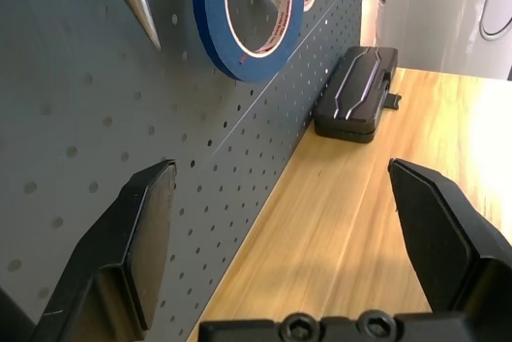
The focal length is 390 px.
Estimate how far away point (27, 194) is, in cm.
16.8
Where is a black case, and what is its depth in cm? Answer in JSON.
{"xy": [346, 113], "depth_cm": 53.7}
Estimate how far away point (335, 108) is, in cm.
55.0
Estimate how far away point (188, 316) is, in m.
0.317
